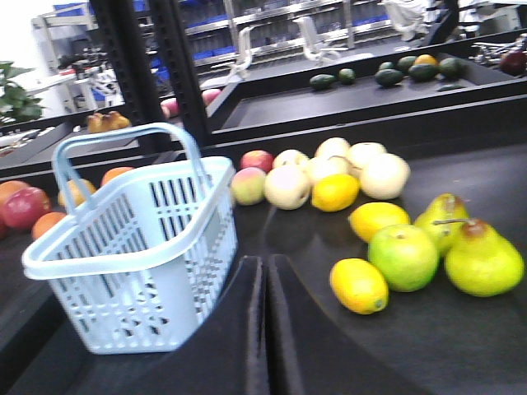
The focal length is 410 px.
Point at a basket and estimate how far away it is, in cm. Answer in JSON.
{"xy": [134, 263], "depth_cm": 40.3}
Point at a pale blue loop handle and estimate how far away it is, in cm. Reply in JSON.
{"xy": [64, 172], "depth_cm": 50.0}
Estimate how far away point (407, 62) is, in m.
1.531
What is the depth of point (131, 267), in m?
0.404
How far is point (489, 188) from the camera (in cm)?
68.4
